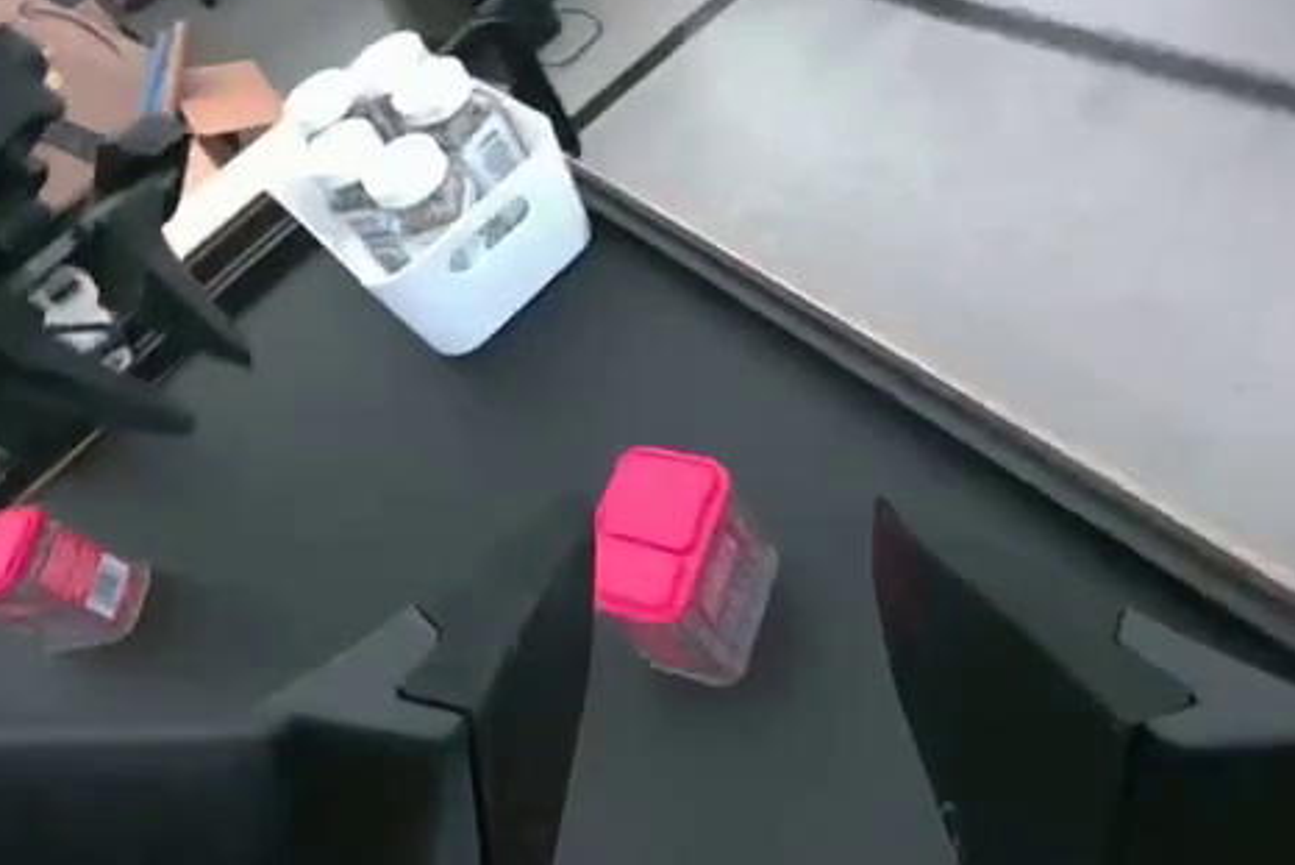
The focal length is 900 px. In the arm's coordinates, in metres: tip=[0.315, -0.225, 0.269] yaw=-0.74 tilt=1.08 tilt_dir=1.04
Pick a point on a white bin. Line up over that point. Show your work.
White bin: at (498, 254)
Where the gripper would land: below the image
Gap right in the image ≈ -0.187 m
Gap up in the image ≈ 0.319 m
Image right, in the arm's axes = (cos(yaw), sin(yaw)) = (cos(-0.74), sin(-0.74)) = (0.738, -0.674)
Image up, in the arm's axes = (-sin(yaw), cos(yaw)) = (0.674, 0.738)
Move = gap right × image right + gap up × image up = -0.187 × (0.738, -0.674) + 0.319 × (0.674, 0.738) = (0.077, 0.361) m
Target = tip + move = (0.315, -0.225) + (0.077, 0.361) = (0.392, 0.136) m
Distance to move = √(0.077² + 0.361²) = 0.369 m
Lined up to begin with (within 0.02 m)? 0.369 ≥ 0.02, so no
